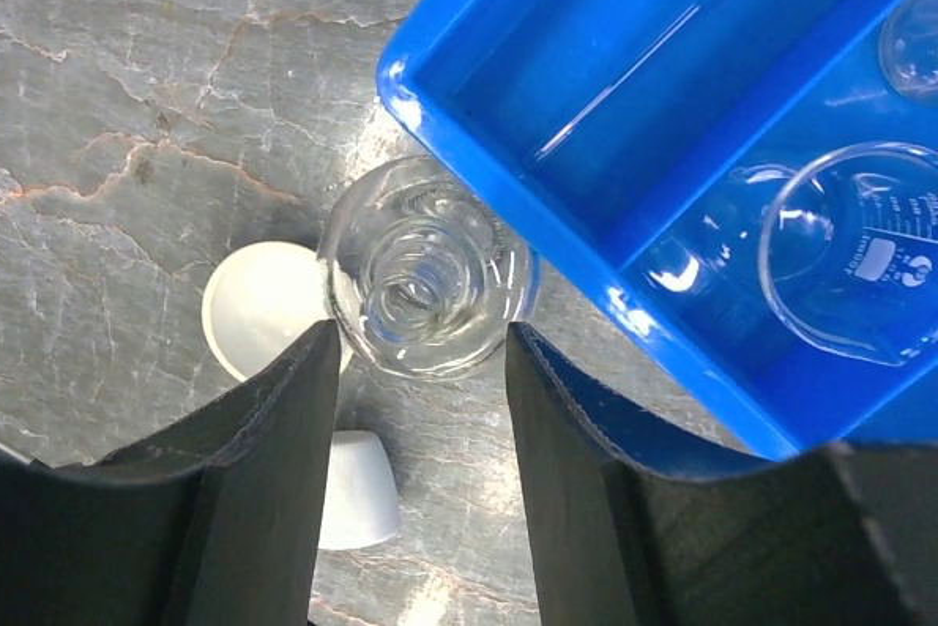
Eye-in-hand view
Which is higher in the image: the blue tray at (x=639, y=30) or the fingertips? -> The blue tray at (x=639, y=30).
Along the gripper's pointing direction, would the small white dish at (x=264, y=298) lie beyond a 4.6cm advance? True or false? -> True.
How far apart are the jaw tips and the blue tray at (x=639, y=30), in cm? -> 15.0cm.
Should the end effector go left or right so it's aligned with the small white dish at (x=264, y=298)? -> Left.
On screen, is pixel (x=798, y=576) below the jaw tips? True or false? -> True.
